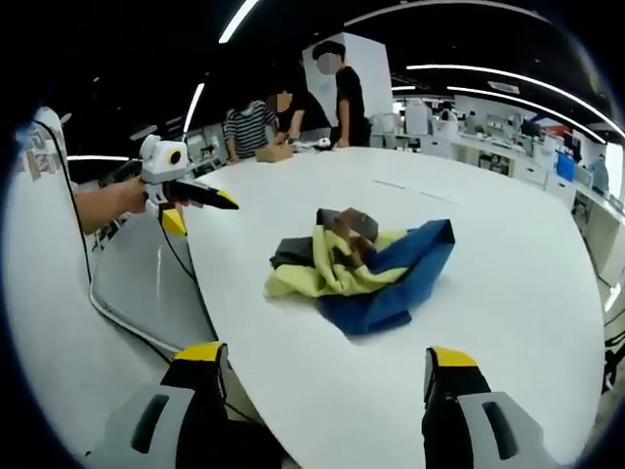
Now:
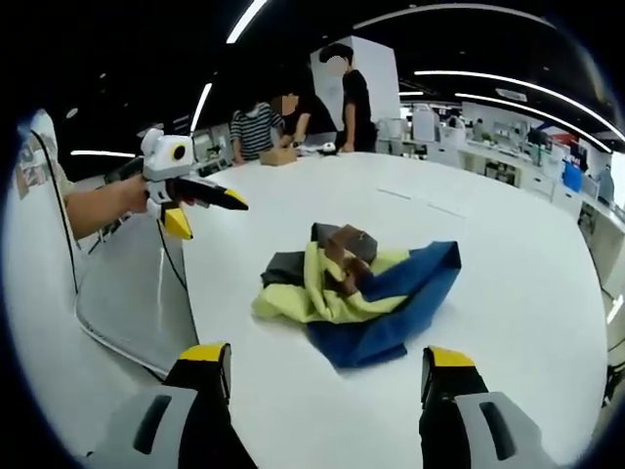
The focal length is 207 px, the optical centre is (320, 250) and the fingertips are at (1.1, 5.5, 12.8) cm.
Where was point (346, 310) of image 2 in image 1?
[354, 282]
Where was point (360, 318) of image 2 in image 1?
[367, 289]
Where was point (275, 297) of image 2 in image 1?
[287, 276]
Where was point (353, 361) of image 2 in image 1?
[363, 327]
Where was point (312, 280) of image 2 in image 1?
[322, 257]
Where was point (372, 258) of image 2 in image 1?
[374, 236]
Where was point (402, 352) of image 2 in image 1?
[407, 319]
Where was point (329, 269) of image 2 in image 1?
[338, 245]
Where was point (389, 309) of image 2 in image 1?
[392, 279]
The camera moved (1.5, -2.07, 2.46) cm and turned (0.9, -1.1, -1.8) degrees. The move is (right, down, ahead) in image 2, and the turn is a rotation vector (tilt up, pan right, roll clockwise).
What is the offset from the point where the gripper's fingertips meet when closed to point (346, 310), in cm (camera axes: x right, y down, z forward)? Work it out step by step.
Match in image 1: (354, 282)
Lens distortion: too large to triangulate
Estimated depth ≈ 20.8 cm
Right of the camera ≈ 2.6 cm
Down from the camera ≈ 6.2 cm
From the fingertips = (right, down, depth) - fingertips = (2.6, 6.2, 20.8) - (1.1, 5.5, 12.8) = (1.5, 0.7, 8.0) cm
Between the fingers? no
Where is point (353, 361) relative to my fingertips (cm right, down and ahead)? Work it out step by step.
Match in image 1: (363, 327)
Lens distortion: too large to triangulate
Estimated depth ≈ 17.8 cm
Right of the camera ≈ 3.1 cm
Down from the camera ≈ 10.7 cm
From the fingertips = (right, down, depth) - fingertips = (3.1, 10.7, 17.8) - (1.1, 5.5, 12.8) = (2.0, 5.2, 5.0) cm
Between the fingers? no
